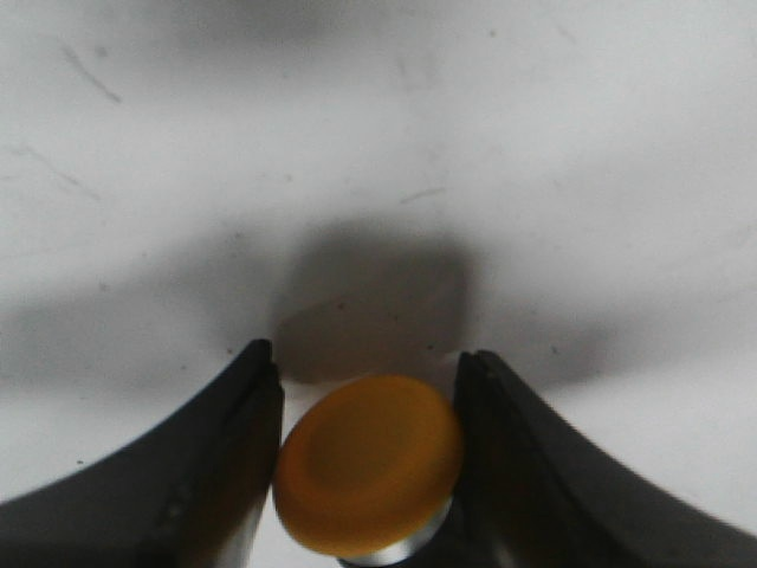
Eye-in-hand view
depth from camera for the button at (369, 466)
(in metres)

0.105 m

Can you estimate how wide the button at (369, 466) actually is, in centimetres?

3.7 cm

